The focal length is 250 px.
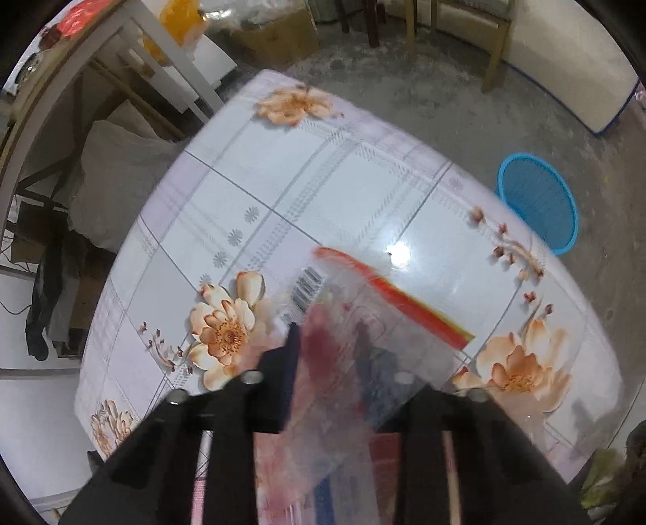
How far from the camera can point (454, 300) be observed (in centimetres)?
15.7

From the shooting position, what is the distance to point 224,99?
92.5 centimetres

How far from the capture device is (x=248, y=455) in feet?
0.16

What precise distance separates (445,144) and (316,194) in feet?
2.34

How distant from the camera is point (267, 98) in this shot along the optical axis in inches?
9.16

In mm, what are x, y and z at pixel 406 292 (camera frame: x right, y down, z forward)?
(59, 14, 166)

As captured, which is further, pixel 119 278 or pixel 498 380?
pixel 119 278

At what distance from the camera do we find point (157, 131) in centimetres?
74.3

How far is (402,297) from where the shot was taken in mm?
167

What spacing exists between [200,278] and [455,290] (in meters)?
0.21

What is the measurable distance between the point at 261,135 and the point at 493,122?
90.8 centimetres

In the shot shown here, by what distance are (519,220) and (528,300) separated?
0.07 meters

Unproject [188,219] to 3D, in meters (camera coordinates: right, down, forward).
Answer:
(-0.137, -0.053, 0.224)

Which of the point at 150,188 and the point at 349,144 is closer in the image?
the point at 349,144

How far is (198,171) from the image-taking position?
233 millimetres

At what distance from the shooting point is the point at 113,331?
9.18 inches

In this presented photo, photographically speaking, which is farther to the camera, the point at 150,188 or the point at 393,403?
the point at 150,188

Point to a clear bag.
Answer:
[363,322]
